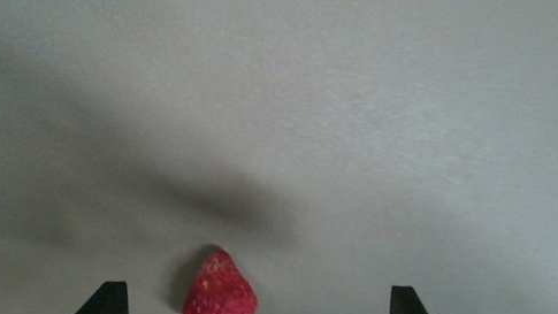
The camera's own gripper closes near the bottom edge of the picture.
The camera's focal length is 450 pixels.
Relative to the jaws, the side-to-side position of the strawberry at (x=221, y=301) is 1.4 centimetres left.
